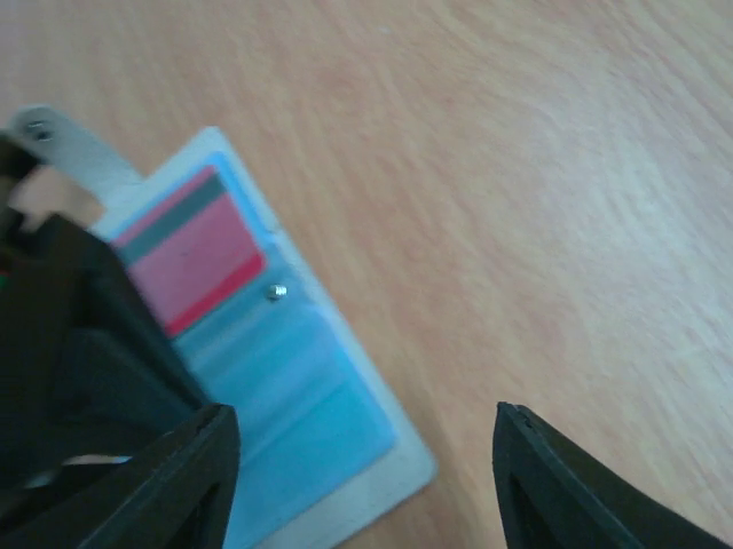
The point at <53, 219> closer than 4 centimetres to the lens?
Nope

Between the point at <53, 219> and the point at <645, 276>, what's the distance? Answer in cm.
16.2

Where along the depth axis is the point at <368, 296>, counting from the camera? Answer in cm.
15.5

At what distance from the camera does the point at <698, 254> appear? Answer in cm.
13.0

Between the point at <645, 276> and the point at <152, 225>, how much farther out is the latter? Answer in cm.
5.5

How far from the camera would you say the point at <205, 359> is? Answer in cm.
16.5

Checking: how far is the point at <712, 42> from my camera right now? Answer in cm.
14.2

